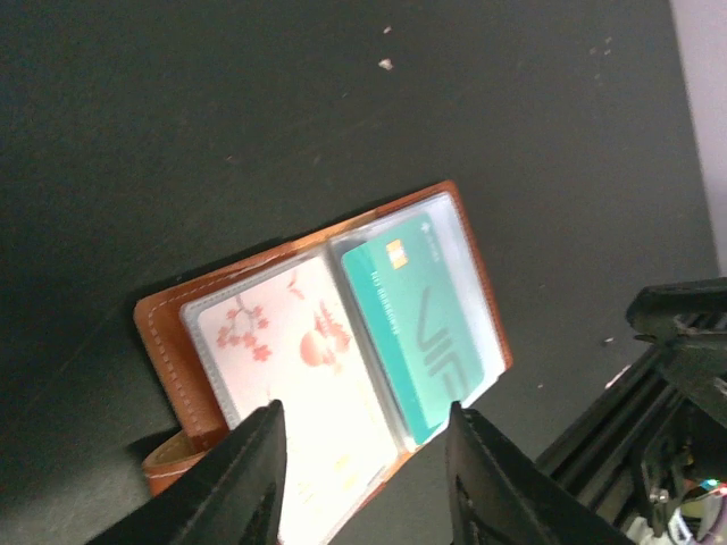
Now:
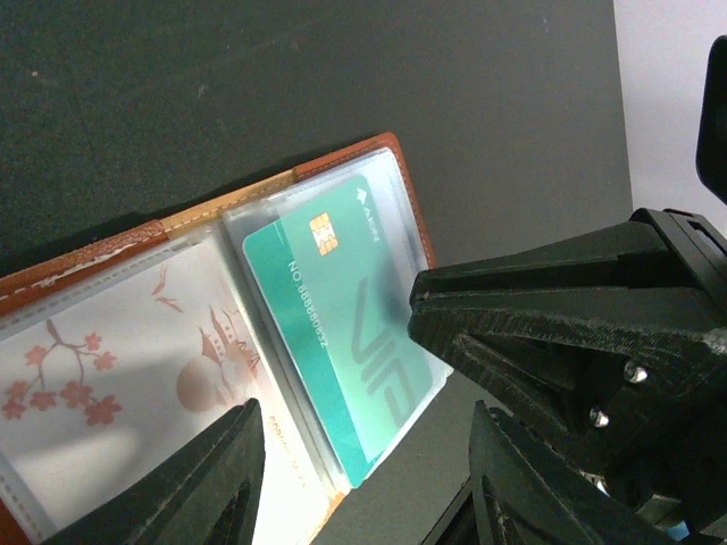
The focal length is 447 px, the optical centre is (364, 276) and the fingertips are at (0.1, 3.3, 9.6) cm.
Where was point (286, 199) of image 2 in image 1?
[371, 229]
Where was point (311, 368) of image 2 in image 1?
[385, 349]
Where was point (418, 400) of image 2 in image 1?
[471, 389]
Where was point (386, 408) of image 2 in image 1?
[444, 389]
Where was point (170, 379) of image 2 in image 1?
[296, 342]
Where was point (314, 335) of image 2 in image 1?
[388, 325]
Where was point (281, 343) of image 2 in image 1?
[365, 328]
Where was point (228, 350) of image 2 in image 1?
[331, 329]
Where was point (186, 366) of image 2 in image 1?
[305, 335]
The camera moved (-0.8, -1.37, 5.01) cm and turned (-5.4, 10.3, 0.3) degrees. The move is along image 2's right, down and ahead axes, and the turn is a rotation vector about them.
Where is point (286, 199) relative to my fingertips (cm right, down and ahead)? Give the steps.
Match in image 1: (371, 229)
Lens distortion: small
With the camera's turn undone = (371, 229) rotated by (5.4, -10.3, -0.3) degrees = (289, 185)
Disparity in y = 185 − 199 = -14 px
Pixels from centre = 185 − 276 = -91 px
Depth = (focal length × move down − pixels from centre × move ahead) / disparity = (447 × (-1.37) − (-91) × 5.01) / (-14) = (-612.39 − (-455.91)) / (-14) = -156.48 / (-14) = 11.2 cm
Right of the camera = (x − centre x) × depth / focal length = (286 − 364) × 11.2 / 447 = -2.0 cm
Down from the camera = (y − centre y) × depth / focal length = (199 − 276) × 11.2 / 447 = -1.9 cm
From the fingertips = (right, down, depth) − fingertips = (-2.0, -1.9, 11.2) − (0.1, 3.3, 9.6) = (-2.1, -5.2, 1.6) cm
Between the fingers? no
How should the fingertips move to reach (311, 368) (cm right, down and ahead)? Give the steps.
Match in image 1: (385, 349)
Lens distortion: small
With the camera's turn undone = (385, 349) rotated by (5.4, -10.3, -0.3) degrees = (305, 307)
Disparity in y = 307 − 368 = -61 px
Pixels from centre = 307 − 276 = 31 px
Depth = (focal length × move down − pixels from centre × move ahead) / disparity = (447 × (-1.37) − 31 × 5.01) / (-61) = (-612.39 − 155.31) / (-61) = -767.7 / (-61) = 12.6 cm
Right of the camera = (x − centre x) × depth / focal length = (311 − 364) × 12.6 / 447 = -1.5 cm
Down from the camera = (y − centre y) × depth / focal length = (368 − 276) × 12.6 / 447 = 2.6 cm
From the fingertips = (right, down, depth) − fingertips = (-1.5, 2.6, 12.6) − (0.1, 3.3, 9.6) = (-1.6, -0.7, 3.0) cm
Between the fingers? no
